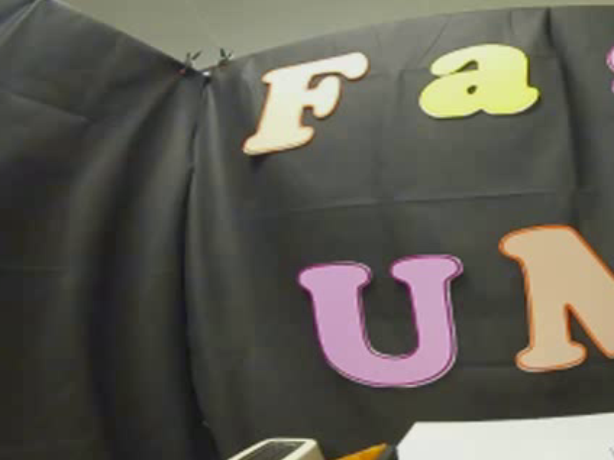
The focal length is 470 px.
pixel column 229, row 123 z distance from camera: 0.90 m
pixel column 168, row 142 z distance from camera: 0.92 m
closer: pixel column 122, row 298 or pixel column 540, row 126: pixel column 540, row 126
